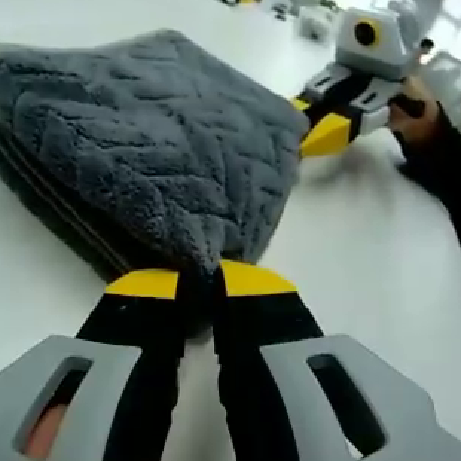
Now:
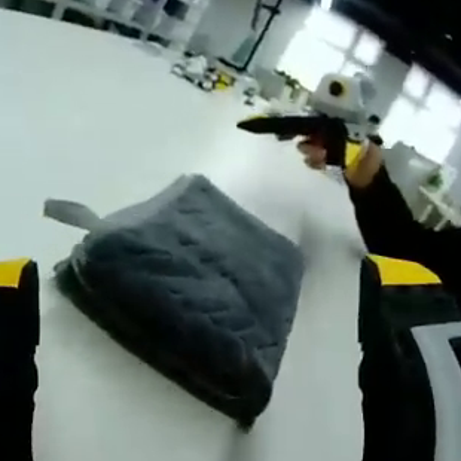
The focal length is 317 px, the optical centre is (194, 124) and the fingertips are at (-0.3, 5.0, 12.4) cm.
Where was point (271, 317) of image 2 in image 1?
[233, 176]
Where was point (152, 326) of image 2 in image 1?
[49, 172]
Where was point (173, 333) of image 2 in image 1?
[69, 179]
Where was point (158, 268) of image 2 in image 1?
[56, 91]
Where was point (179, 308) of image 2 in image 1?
[71, 139]
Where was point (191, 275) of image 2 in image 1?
[105, 104]
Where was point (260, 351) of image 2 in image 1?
[199, 217]
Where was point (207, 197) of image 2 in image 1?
[176, 47]
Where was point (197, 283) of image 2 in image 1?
[111, 113]
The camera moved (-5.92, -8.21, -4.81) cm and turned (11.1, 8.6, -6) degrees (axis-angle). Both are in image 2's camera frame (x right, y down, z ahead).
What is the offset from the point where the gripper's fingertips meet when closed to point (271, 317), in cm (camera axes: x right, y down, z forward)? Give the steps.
Match in image 1: (233, 176)
Lens distortion: too large to triangulate
Depth ≈ 18.1 cm
Right of the camera ≈ 5.2 cm
Down from the camera ≈ 13.1 cm
From the fingertips = (right, down, depth) - fingertips = (5.2, 13.1, 18.1) - (-0.3, 5.0, 12.4) = (5.5, 8.1, 5.7) cm
If I closed now, would that point be between the fingertips? no
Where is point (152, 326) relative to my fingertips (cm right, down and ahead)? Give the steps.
Match in image 1: (49, 172)
Lens distortion: large, but it has little effect on this depth
Corrected for the turn = (49, 172) rotated by (-11.1, -8.6, 6) degrees = (-31, 224)
Shift in x = -31 - 152 = -183 px
Pixels from centre = -31 - 194 = -225 px
Depth = (focal length · move right - pixels from centre · move ahead) / shift = (317 · (-5.92) - (-225) · (-4.81)) / (-183) = (-1876.64 - 1082.25) / (-183) = -2958.89 / (-183) = 16.2 cm
Right of the camera ≈ -2.5 cm
Down from the camera ≈ 12.2 cm
From the fingertips = (right, down, depth) - fingertips = (-2.5, 12.2, 16.2) - (-0.3, 5.0, 12.4) = (-2.2, 7.2, 3.8) cm
If I closed now, would that point be between the fingertips? no
